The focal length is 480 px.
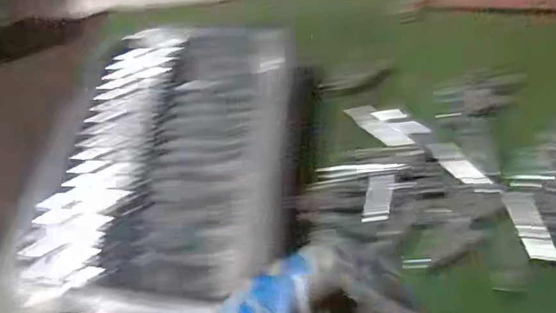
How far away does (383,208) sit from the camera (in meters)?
0.361

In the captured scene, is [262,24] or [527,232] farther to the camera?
[262,24]

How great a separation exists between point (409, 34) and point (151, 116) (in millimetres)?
244

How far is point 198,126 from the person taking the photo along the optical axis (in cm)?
39.6

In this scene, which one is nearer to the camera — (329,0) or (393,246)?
(393,246)

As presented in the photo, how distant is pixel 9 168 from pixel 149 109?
26.2 cm

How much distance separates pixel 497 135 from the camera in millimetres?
383

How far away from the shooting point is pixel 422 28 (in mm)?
451

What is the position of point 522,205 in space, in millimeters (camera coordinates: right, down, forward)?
(169, 34, 356)

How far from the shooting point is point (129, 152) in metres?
0.379

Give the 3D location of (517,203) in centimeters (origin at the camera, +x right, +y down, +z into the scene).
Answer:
(16.6, 3.3, 35.7)

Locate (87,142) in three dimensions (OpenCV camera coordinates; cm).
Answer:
(-15.9, -1.2, 38.6)

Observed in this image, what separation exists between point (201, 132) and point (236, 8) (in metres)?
0.171

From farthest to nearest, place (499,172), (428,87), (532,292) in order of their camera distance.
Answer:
(428,87)
(499,172)
(532,292)

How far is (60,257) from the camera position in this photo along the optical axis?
32.3 cm

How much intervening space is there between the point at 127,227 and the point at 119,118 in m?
0.103

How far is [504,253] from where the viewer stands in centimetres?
34.8

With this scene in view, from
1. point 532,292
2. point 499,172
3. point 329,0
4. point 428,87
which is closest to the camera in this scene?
point 532,292

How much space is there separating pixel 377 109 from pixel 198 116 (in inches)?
5.92

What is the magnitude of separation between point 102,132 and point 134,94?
0.147ft

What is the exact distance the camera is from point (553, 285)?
33.5cm

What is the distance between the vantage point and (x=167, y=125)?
396 millimetres

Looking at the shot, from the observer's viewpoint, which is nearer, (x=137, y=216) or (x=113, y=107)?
(x=137, y=216)
